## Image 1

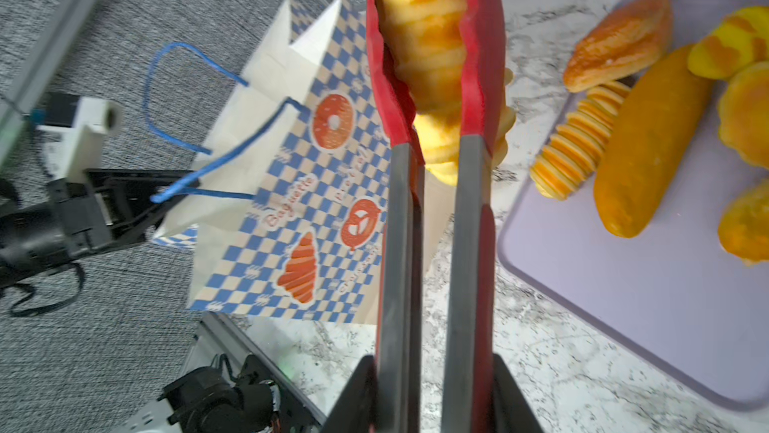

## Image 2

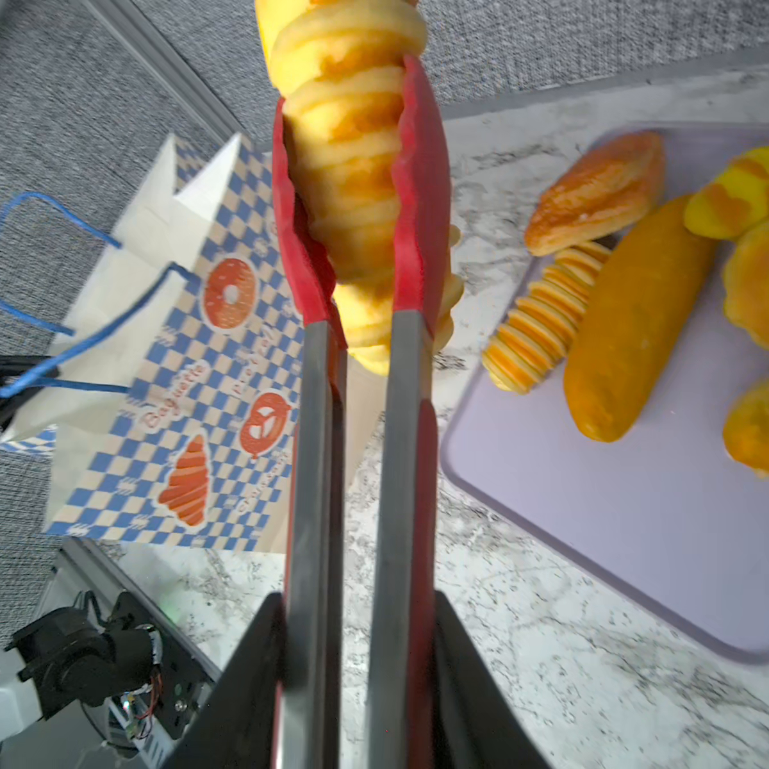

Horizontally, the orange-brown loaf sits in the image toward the right.
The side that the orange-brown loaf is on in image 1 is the right.
